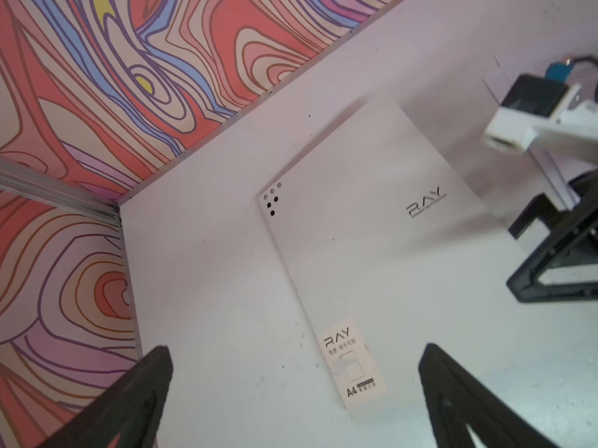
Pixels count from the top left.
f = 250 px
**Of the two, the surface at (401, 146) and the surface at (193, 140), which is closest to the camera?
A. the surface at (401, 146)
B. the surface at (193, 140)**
A.

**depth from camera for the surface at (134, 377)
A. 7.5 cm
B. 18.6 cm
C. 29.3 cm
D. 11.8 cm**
A.

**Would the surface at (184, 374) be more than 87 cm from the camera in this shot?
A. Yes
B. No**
B.

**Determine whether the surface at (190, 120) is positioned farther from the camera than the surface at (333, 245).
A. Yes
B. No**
A.

